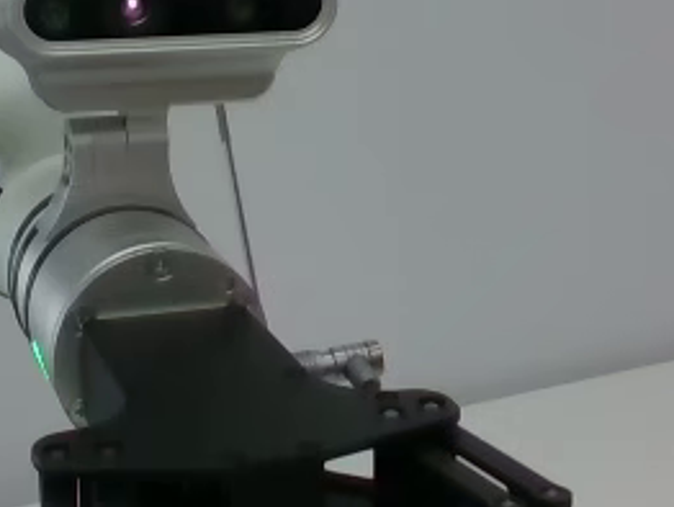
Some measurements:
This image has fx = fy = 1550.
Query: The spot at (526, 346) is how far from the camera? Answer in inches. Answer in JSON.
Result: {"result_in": 35.2}
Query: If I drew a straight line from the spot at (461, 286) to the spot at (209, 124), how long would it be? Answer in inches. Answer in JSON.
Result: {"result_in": 6.7}
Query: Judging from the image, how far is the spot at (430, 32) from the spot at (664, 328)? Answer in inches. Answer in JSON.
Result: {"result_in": 8.5}
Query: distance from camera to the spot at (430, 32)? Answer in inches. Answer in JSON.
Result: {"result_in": 33.9}
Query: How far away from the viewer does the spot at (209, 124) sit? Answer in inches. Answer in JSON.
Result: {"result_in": 33.3}
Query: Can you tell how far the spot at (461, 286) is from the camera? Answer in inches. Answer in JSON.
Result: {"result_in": 34.7}
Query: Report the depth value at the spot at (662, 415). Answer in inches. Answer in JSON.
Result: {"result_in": 31.5}
